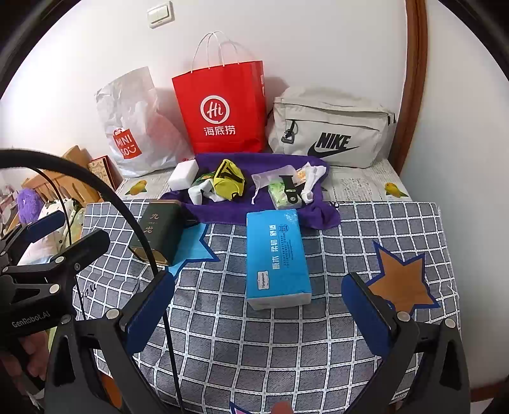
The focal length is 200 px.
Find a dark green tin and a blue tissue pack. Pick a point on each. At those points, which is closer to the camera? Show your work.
Dark green tin: at (159, 231), depth ~ 32.5 cm
Blue tissue pack: at (277, 255), depth ~ 27.8 cm
Compare the depths: 27.8 < 32.5
Closer: blue tissue pack
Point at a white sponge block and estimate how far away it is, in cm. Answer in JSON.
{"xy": [182, 174], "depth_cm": 41.3}
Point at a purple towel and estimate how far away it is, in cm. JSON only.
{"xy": [229, 210], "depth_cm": 37.4}
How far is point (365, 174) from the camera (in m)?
0.487
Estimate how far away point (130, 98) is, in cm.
36.6
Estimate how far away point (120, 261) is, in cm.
35.0
